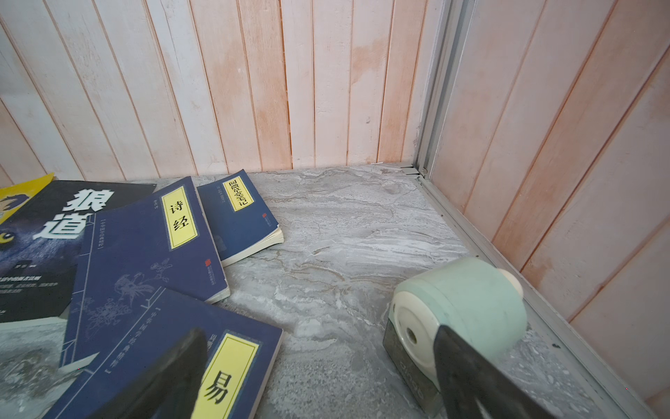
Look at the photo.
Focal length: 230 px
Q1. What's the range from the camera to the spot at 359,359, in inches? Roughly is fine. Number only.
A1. 8

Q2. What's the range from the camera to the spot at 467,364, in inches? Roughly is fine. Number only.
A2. 3

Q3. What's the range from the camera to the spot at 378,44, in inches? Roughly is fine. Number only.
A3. 16

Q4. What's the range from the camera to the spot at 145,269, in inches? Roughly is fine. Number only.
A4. 10

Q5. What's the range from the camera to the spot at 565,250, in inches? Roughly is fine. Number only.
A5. 10

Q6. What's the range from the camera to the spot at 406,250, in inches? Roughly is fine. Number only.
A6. 11

